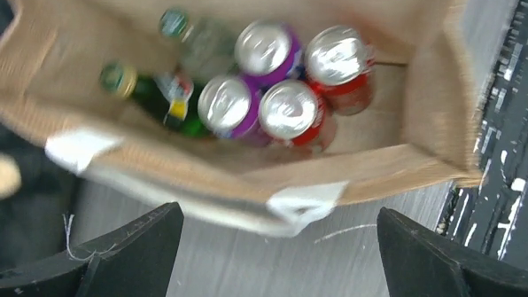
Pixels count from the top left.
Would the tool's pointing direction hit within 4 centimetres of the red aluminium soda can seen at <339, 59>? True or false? false
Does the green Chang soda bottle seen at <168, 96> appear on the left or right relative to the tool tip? left
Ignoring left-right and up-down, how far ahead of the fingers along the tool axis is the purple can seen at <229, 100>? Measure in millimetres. 191 millimetres
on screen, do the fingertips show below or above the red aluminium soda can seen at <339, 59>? below
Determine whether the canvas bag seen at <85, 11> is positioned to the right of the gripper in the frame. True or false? false
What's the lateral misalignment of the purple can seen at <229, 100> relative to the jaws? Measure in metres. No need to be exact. left 0.05 metres
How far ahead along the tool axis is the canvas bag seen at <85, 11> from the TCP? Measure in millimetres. 206 millimetres
